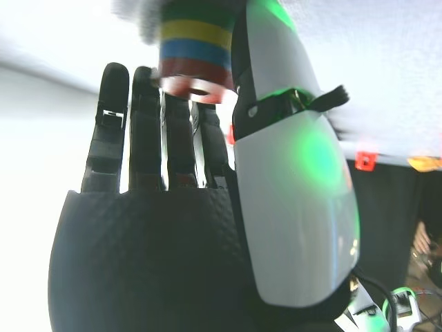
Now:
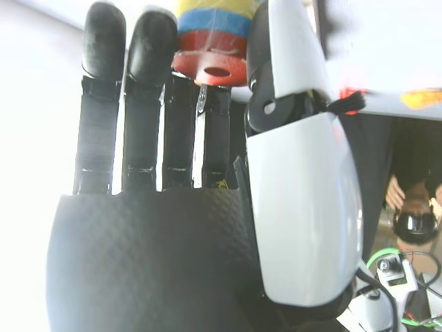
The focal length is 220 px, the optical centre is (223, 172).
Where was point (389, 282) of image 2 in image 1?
[397, 314]
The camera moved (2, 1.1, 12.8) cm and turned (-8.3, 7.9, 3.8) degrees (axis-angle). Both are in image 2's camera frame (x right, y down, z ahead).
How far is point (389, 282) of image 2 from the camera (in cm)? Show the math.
Match in image 1: (397, 314)
Lens distortion: too large to triangulate
Estimated depth ~ 31.2 cm
